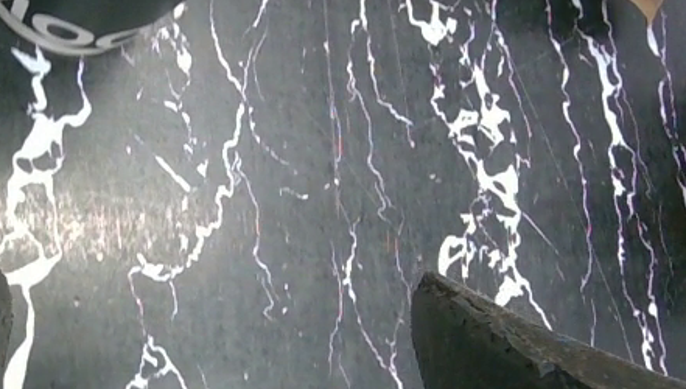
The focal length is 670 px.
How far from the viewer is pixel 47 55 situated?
21.9cm

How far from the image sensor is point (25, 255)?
0.204m

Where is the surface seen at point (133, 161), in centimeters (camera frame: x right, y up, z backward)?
(-7.5, 1.2, -23.2)

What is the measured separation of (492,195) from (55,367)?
219 mm

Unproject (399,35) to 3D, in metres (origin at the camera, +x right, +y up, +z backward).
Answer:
(0.024, 0.074, -0.322)

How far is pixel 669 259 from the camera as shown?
41.9 centimetres

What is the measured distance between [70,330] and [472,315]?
143 mm

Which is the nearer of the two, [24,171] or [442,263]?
[24,171]

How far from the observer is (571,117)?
0.387m

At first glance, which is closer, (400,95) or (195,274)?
(195,274)

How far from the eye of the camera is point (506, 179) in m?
0.348

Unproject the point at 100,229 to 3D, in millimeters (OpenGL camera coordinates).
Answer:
(-83, -12, -221)

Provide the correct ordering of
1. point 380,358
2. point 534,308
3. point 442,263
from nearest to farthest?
point 380,358, point 442,263, point 534,308

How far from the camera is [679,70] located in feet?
1.513

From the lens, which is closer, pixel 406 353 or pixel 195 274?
pixel 195 274

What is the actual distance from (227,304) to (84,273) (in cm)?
5.5

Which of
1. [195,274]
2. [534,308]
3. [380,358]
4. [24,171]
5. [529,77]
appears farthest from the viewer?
[529,77]

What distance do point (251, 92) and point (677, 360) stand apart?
290mm

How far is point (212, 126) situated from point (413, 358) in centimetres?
13.0

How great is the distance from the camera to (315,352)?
0.869 feet

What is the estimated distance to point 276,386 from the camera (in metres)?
0.252

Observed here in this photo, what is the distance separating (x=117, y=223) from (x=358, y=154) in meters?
0.113

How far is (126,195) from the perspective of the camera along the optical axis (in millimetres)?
228
